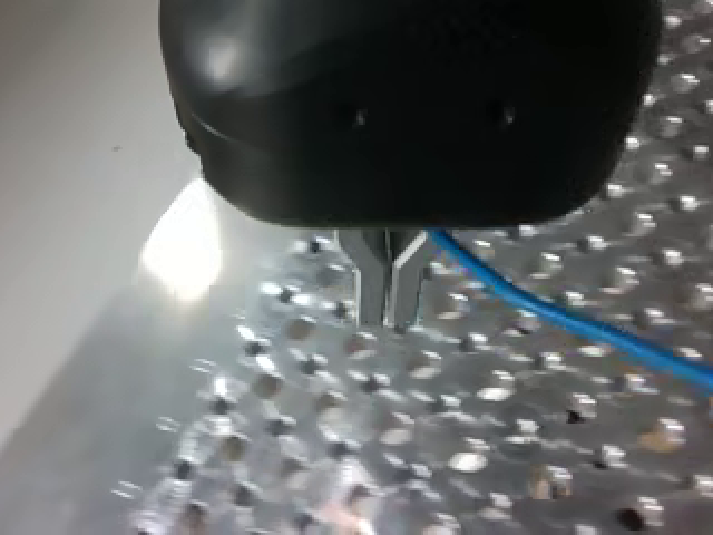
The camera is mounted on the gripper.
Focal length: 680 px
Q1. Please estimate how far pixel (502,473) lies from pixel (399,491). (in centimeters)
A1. Looks like 2.5 centimeters.

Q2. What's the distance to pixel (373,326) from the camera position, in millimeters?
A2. That's 197 millimeters.

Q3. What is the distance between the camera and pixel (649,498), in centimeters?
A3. Roughly 15.5 centimeters from the viewpoint.

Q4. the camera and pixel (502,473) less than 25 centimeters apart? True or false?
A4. True.

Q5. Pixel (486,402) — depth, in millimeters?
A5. Maybe 177 millimeters.

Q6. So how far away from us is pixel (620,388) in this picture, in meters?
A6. Its depth is about 0.171 meters.

